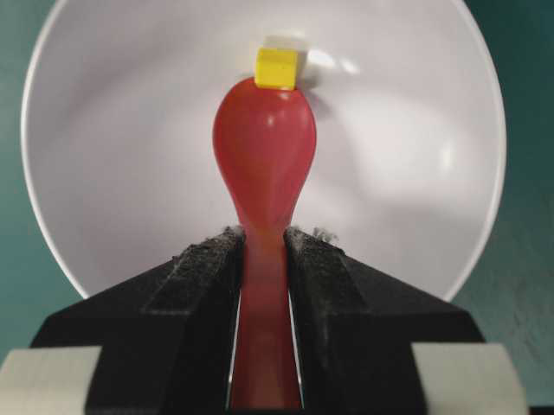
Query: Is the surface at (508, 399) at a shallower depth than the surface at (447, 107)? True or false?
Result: true
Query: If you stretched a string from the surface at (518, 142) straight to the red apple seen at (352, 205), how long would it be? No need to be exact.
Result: not in the image
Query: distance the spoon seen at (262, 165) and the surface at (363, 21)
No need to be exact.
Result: about 58 mm
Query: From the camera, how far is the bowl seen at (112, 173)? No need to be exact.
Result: about 214 mm
